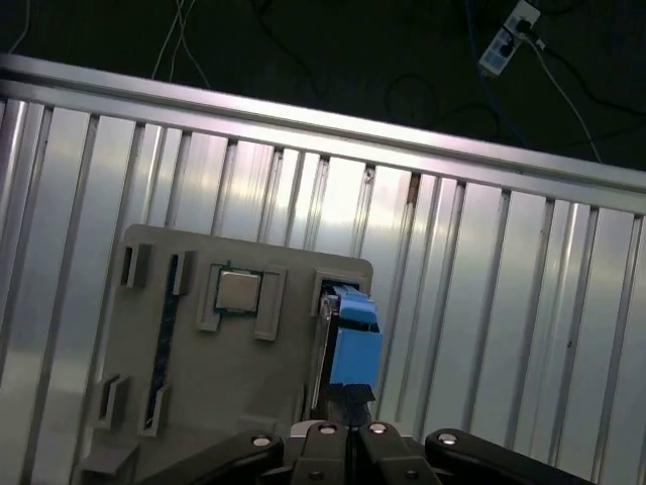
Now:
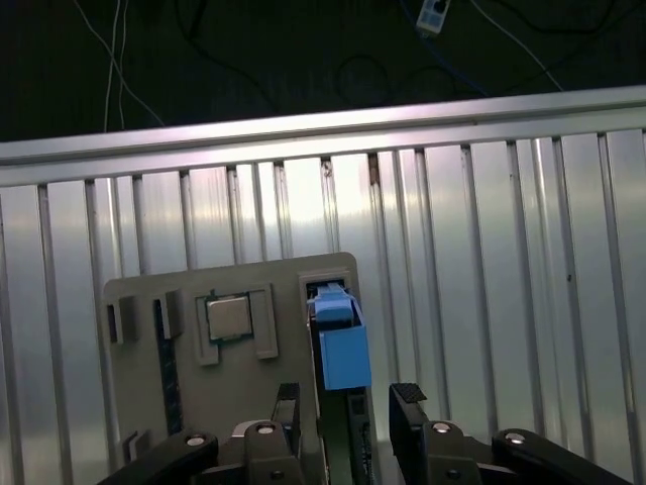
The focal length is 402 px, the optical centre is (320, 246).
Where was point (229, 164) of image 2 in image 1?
[278, 145]
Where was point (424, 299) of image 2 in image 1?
[427, 326]
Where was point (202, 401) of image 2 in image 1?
[189, 364]
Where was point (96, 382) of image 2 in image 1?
[93, 317]
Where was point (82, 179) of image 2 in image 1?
[134, 120]
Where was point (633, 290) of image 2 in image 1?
[627, 374]
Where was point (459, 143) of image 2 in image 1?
[501, 187]
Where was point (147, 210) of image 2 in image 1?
[188, 167]
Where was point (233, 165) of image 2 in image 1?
[282, 147]
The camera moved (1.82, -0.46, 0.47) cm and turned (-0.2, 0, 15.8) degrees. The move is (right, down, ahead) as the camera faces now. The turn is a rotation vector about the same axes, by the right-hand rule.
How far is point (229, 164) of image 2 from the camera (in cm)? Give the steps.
Same point in image 1: (278, 145)
Lens distortion: small
Without the rotation = (278, 145) rotated by (0.2, 0, -15.8) degrees = (252, 159)
Disparity in x = 252 - 229 = 23 px
Pixels from centre = 252 - 320 = -68 px
Depth = (focal length · move right - pixels from centre · move ahead) / disparity = (402 · 1.82 - (-68) · 0.47) / 23 = (731.64 - (-31.96)) / 23 = 763.6 / 23 = 33.2 cm
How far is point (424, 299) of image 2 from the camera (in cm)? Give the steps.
Same point in image 1: (427, 326)
Lens distortion: small
Without the rotation = (427, 326) rotated by (0.2, 0, -15.8) degrees = (444, 292)
Disparity in x = 444 - 424 = 20 px
Pixels from centre = 444 - 320 = 124 px
Depth = (focal length · move right - pixels from centre · move ahead) / disparity = (402 · 1.82 - 124 · 0.47) / 20 = (731.64 - 58.28) / 20 = 673.36 / 20 = 33.7 cm
